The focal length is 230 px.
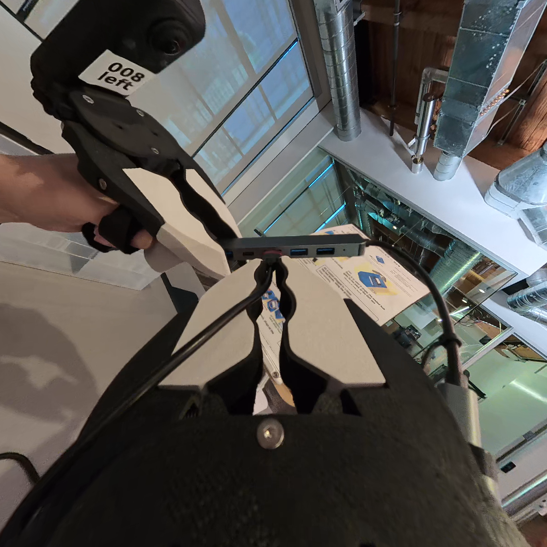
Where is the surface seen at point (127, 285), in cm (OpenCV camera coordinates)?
(-32.0, 2.7, 50.3)

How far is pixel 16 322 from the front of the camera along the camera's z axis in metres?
0.299

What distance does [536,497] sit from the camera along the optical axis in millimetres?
2858

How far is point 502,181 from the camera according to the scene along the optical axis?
208.0 cm

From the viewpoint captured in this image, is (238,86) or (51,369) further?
(238,86)

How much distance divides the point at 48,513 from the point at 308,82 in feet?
13.581

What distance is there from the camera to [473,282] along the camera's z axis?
4.167 m

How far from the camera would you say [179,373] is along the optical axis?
67 mm

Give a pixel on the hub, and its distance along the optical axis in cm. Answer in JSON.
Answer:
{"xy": [322, 240], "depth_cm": 16.7}

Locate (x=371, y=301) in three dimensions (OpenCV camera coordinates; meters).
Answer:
(0.212, 0.061, 0.498)

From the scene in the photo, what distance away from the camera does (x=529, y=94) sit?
1.967 meters

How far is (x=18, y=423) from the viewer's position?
23.5 cm

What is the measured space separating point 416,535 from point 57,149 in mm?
3168

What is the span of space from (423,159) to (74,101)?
351.0 centimetres

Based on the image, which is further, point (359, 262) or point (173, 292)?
point (173, 292)

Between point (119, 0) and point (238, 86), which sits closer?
point (119, 0)

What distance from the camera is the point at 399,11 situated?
74.39 inches

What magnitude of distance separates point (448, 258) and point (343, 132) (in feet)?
8.755

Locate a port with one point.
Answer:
(272, 252)
